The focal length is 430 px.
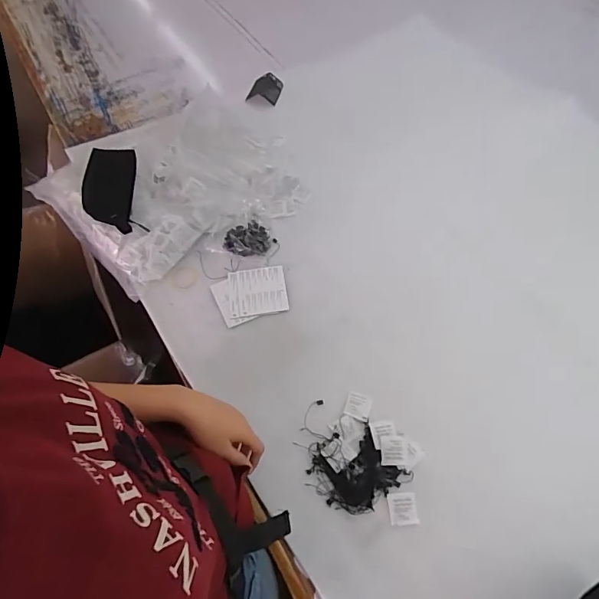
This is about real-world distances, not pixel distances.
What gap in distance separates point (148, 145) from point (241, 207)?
0.833 feet

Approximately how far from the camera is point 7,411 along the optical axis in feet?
0.844

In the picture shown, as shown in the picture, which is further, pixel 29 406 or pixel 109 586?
pixel 29 406

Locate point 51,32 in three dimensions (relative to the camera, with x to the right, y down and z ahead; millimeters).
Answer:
(-771, -831, 1324)

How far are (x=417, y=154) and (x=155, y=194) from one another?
2.043ft

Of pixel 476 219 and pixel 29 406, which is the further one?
pixel 476 219

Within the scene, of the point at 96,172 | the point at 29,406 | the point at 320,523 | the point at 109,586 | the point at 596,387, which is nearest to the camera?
the point at 109,586

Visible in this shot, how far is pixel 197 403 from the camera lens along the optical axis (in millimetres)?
507

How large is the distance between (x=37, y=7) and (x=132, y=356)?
127.9cm

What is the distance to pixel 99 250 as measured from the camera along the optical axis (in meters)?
0.848

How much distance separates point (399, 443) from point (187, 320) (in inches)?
16.67

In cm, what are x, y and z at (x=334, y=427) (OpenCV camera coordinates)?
(5.5, 20.1, 66.6)

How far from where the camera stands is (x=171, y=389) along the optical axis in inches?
19.84

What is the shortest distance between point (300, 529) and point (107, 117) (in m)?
1.056

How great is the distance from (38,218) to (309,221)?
776 millimetres

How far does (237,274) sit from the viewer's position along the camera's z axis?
818 millimetres

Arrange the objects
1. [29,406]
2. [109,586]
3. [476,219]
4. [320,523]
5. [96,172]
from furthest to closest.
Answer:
1. [476,219]
2. [96,172]
3. [320,523]
4. [29,406]
5. [109,586]

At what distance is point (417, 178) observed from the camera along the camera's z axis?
106.1cm

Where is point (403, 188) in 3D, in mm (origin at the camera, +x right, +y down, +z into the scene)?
(265, -283, 1087)

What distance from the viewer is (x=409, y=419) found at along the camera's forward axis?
0.801 m

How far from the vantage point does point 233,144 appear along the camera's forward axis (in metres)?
0.941

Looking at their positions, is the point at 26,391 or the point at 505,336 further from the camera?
the point at 505,336

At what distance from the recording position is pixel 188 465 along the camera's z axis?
0.456 meters
